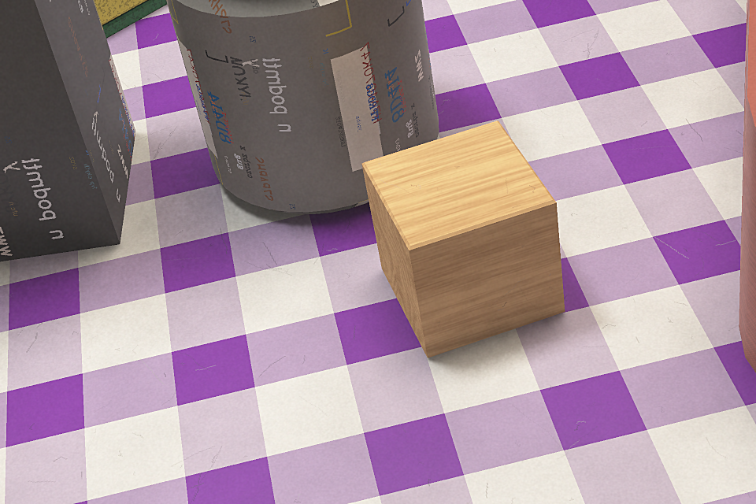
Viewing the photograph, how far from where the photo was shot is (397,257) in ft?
1.342

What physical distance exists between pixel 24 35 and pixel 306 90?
0.088m

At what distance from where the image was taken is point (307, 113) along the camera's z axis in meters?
0.439

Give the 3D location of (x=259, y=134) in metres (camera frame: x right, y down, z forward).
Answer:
(-0.038, -0.038, 0.448)

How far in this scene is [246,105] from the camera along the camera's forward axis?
441mm

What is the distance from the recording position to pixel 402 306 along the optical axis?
430mm

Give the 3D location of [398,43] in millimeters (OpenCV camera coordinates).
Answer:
(6, -66, 441)

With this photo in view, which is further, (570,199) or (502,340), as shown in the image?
(570,199)

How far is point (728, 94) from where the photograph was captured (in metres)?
0.492

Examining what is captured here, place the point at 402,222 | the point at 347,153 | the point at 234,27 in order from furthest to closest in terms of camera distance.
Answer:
the point at 347,153 > the point at 234,27 > the point at 402,222

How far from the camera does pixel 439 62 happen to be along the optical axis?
53.3 centimetres

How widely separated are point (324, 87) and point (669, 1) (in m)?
0.176

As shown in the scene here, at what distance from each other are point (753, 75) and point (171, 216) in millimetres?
214

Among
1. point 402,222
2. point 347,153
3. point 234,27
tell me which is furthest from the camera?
point 347,153

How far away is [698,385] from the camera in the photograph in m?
0.391

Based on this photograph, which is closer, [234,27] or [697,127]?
[234,27]

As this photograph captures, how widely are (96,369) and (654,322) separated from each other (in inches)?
6.76

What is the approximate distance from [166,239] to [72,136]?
0.051m

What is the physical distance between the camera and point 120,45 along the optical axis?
1.894 feet

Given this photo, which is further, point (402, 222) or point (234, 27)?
point (234, 27)

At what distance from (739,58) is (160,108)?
0.220 metres

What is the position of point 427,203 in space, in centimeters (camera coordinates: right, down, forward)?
(1.4, -1.4, 39.9)

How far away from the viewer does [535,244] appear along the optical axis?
1.309ft
